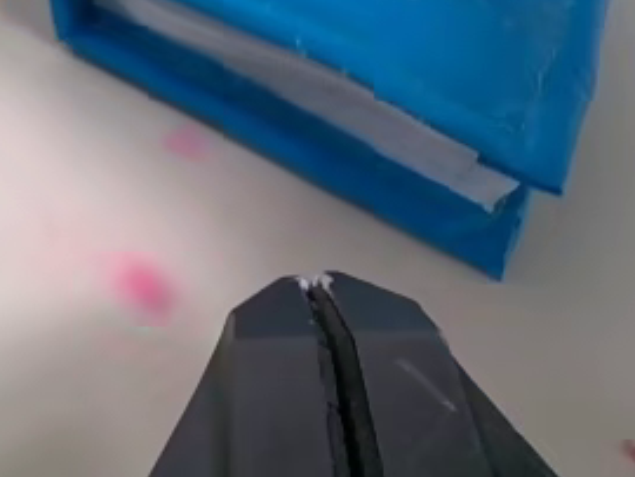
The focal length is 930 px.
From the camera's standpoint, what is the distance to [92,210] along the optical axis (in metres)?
0.134

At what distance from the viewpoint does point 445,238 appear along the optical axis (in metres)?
0.153

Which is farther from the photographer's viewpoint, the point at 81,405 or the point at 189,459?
the point at 81,405

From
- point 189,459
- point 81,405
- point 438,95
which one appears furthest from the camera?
point 438,95

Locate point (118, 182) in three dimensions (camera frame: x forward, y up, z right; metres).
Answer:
(0.139, 0.009, -0.030)

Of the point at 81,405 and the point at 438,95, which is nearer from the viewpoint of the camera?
the point at 81,405

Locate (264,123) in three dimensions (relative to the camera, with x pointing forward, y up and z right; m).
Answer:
(0.154, 0.019, -0.009)

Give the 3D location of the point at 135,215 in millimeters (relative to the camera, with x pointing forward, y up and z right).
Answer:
(136, 3, -27)

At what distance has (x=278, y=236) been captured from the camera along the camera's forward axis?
0.475ft

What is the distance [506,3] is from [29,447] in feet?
0.367

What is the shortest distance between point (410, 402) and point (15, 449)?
0.057 metres

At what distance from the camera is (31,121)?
0.141 metres

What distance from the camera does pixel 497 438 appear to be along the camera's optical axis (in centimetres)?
7.3

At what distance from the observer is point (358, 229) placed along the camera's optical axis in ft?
0.497

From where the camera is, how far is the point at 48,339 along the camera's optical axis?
0.387 feet

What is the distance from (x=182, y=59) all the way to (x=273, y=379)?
94mm

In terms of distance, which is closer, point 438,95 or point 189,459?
point 189,459

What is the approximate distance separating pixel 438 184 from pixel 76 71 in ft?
0.206

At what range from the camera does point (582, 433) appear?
0.141 meters

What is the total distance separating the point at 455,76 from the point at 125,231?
0.057 m

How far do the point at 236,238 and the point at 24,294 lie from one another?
34 millimetres

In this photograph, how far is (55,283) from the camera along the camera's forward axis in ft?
0.406

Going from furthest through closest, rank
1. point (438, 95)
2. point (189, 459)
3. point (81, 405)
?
1. point (438, 95)
2. point (81, 405)
3. point (189, 459)
